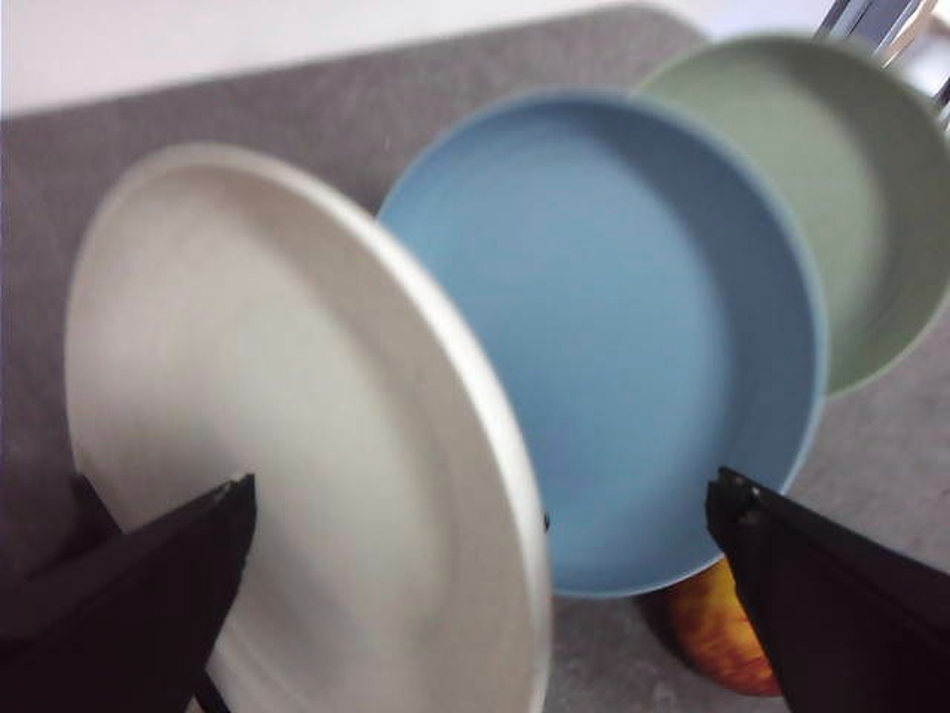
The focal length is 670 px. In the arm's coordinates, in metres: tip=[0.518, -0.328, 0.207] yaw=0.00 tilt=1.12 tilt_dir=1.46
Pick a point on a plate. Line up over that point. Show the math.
Plate: at (297, 431)
Spot straight below the gripper: (426, 634)
Offset right in the image ≈ -0.046 m
Offset up in the image ≈ 0.057 m
Image right, in the arm's axes = (cos(yaw), sin(yaw)) = (cos(0.00), sin(0.00)) = (1.000, 0.000)
Image up, in the arm's axes = (-sin(yaw), cos(yaw)) = (0.000, 1.000)
Move = offset right · image right + offset up · image up = -0.046 · (1.000, 0.000) + 0.057 · (0.000, 1.000) = (-0.046, 0.057) m
New position = tip + move = (0.518, -0.328) + (-0.046, 0.057) = (0.472, -0.271) m
Distance to move = √((-0.046)² + 0.057²) = 0.073 m
Lined up already (within 0.02 m)? 0.073 ≥ 0.02, so no
